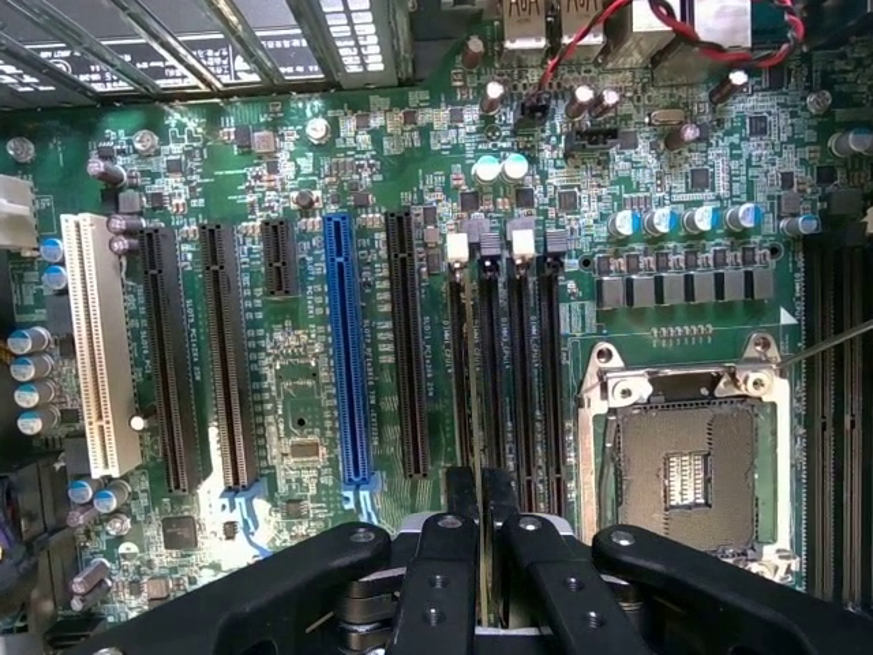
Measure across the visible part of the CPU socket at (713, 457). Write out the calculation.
Actual size: about 7.7 cm
Opposite edges: (579, 461), (790, 455)
Size in the image = sqrt((790 - 579)^2 + (461 - 455)^2) = 211 px
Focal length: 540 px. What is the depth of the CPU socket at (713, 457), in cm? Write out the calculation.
Distance = focal length * actual size / size in the image = 540 * 7.7 / 211 = 19.7 cm
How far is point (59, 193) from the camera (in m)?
0.18
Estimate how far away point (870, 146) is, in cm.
18.1
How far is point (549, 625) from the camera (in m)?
0.08
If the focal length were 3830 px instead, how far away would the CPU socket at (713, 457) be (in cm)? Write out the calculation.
Distance = focal length * actual size / size in the image = 3830 * 7.7 / 211 = 139.8 cm
